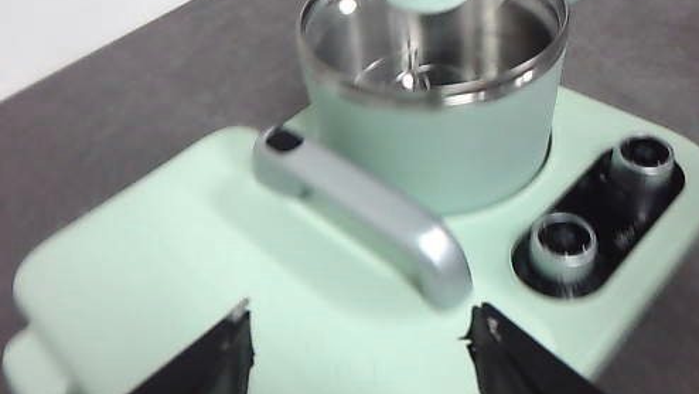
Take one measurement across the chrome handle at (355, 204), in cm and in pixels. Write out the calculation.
Real size: about 13.6 cm
Opposite edges: (261, 135), (470, 288)
Size in pixels = sqrt((470 - 261)^2 + (288 - 135)^2) = 259 px
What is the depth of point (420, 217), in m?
0.288
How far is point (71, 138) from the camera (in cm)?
57.2
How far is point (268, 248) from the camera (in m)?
0.338
